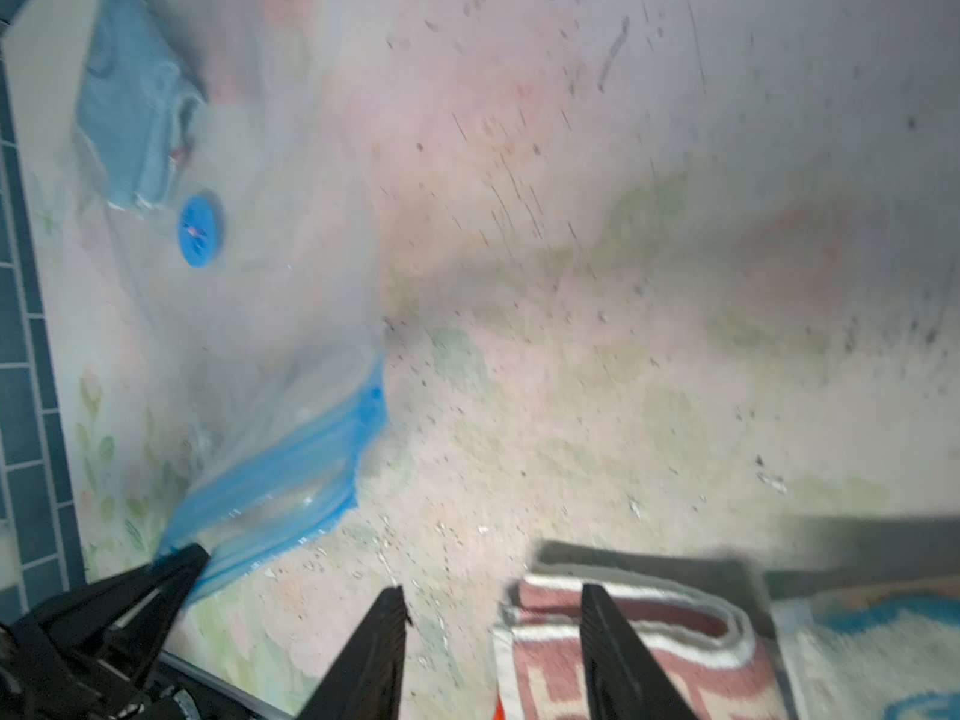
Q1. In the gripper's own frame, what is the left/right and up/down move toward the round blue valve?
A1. left: 25.5 centimeters, then up: 4.2 centimeters

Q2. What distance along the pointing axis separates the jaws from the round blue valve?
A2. 31.3 centimeters

